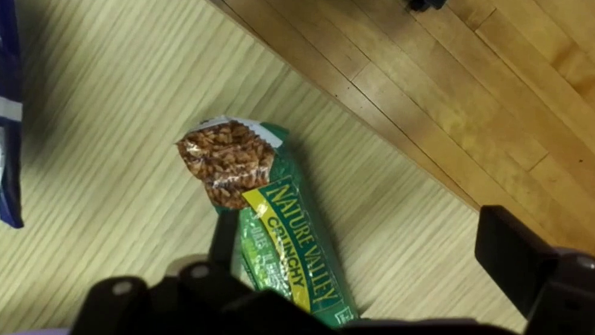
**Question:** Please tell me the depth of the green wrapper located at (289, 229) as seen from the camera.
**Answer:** I'd say 0.198 m.

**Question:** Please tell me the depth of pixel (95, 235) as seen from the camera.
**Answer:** I'd say 0.228 m.

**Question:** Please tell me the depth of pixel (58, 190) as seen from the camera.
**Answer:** I'd say 0.223 m.

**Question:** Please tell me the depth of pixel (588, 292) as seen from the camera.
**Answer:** I'd say 0.097 m.

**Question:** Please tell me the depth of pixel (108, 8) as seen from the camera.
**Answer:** I'd say 0.206 m.

